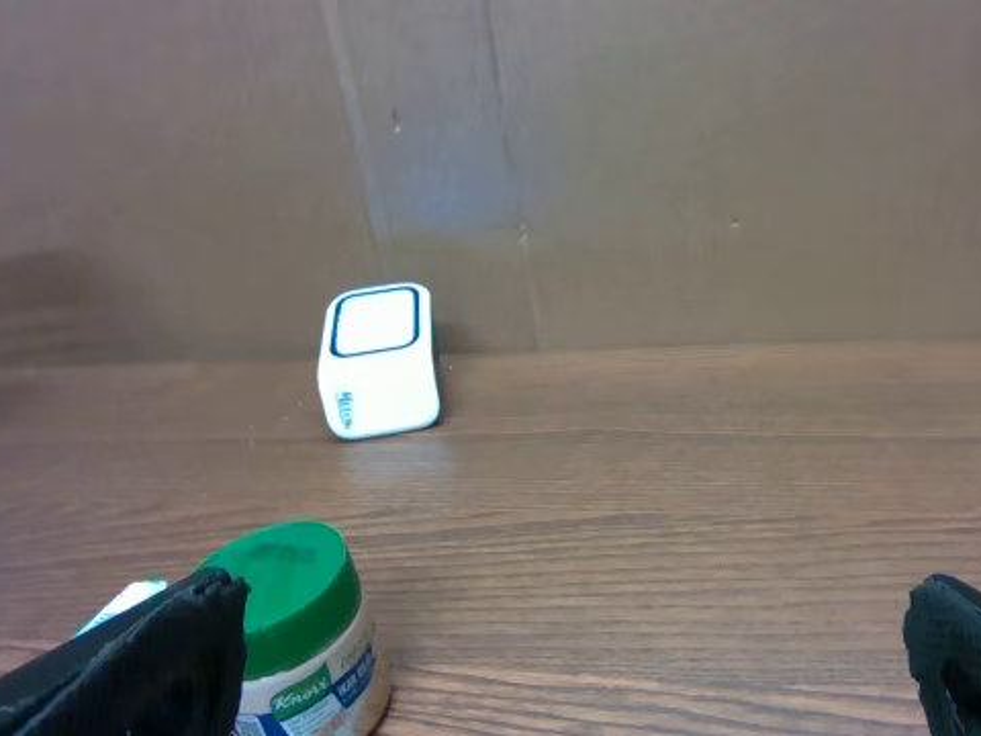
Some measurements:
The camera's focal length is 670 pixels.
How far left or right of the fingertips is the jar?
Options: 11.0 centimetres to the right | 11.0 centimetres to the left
11.0 centimetres to the left
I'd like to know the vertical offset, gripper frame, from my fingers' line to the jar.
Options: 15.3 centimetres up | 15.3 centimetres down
15.3 centimetres down
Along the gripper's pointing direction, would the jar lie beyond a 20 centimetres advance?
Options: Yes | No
No
